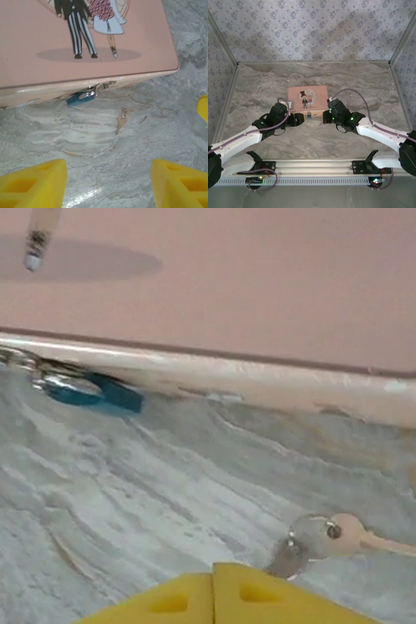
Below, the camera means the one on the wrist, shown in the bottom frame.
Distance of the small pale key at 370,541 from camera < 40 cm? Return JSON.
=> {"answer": true}
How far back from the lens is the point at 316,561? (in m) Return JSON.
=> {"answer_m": 0.197}
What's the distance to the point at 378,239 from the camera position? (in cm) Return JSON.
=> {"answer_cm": 12.0}
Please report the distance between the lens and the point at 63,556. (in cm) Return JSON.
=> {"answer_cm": 23.2}
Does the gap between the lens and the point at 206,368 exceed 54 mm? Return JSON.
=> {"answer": true}
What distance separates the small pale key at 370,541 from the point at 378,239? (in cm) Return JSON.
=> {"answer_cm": 10.6}
